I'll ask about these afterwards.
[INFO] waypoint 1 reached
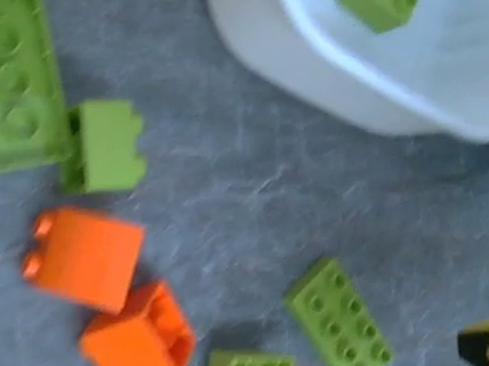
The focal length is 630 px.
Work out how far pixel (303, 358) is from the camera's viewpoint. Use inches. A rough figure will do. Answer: 12 inches
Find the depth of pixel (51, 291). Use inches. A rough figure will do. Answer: 9 inches
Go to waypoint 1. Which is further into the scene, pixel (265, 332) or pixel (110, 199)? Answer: pixel (265, 332)
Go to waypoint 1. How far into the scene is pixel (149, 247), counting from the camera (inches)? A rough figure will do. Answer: 10 inches
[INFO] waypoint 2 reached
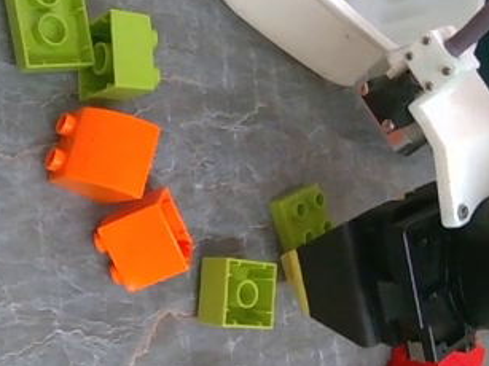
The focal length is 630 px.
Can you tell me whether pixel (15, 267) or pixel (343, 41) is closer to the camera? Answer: pixel (15, 267)
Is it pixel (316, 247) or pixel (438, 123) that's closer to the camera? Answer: pixel (438, 123)
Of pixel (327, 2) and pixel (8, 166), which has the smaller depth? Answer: pixel (8, 166)
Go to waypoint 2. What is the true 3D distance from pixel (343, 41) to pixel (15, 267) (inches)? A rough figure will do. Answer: 7 inches
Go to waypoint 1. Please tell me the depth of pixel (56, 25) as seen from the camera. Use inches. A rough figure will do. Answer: 10 inches
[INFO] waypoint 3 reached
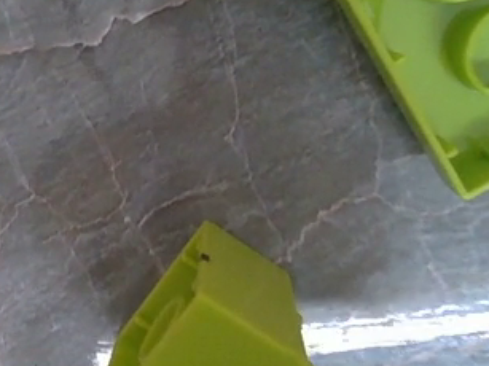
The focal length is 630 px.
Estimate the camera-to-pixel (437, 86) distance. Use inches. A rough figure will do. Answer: 4 inches
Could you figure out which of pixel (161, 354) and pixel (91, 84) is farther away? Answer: pixel (91, 84)
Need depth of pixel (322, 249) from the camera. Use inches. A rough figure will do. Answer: 5 inches
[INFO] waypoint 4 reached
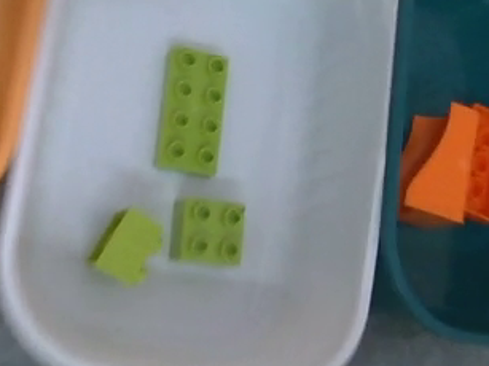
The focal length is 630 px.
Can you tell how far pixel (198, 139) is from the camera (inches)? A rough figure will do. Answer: 13 inches
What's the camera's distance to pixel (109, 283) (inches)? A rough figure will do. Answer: 12 inches
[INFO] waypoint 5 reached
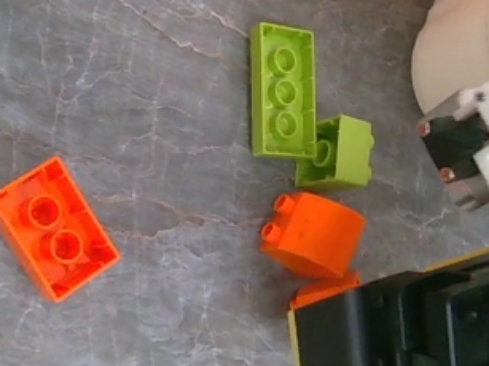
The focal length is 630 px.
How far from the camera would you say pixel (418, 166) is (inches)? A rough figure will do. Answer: 15 inches
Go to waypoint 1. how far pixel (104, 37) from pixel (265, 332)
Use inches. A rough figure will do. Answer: 6 inches
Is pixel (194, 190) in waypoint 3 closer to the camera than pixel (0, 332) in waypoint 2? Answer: yes
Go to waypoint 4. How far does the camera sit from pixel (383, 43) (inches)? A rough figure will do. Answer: 12 inches
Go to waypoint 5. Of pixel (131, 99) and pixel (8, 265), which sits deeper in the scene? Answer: pixel (131, 99)
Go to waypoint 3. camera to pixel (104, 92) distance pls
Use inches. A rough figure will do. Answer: 4 inches
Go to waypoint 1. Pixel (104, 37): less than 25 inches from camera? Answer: yes
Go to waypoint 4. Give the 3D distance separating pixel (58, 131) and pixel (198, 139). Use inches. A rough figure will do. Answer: 3 inches
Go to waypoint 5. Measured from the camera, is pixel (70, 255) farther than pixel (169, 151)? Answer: no
